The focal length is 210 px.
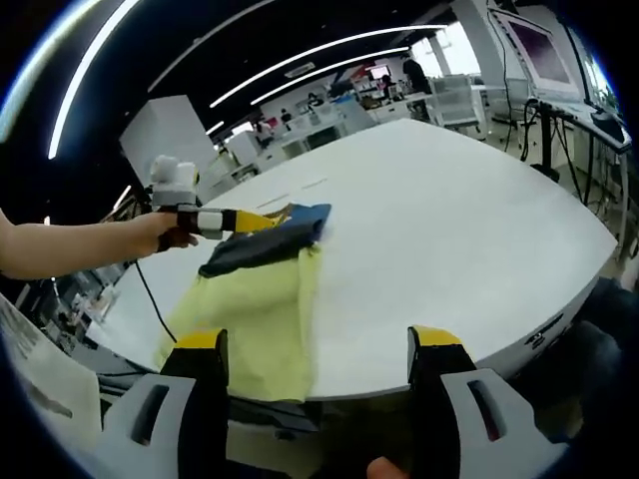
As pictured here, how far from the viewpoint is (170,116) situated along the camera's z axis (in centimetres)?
230.7

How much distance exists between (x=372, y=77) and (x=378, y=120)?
131.91 inches

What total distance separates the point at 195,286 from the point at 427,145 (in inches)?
28.72

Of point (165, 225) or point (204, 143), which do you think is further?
point (204, 143)

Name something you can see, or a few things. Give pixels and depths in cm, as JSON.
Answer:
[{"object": "garment", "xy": [262, 299], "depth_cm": 30.3}]

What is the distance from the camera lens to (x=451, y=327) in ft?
0.503

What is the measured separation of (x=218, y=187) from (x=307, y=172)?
264.9 centimetres

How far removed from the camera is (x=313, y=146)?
3173mm

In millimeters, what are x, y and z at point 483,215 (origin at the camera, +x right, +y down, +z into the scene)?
(240, -35, 233)

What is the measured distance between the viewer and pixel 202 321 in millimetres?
314

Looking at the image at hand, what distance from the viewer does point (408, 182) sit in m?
0.399

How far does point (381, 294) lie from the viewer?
226 mm

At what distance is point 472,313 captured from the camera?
0.494 ft

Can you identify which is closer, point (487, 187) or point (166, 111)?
point (487, 187)

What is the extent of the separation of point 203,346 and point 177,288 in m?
0.535

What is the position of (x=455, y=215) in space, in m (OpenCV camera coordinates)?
(0.206, -0.036, 0.264)

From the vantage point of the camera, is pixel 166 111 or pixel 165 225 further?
pixel 166 111

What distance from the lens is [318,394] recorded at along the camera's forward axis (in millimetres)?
160
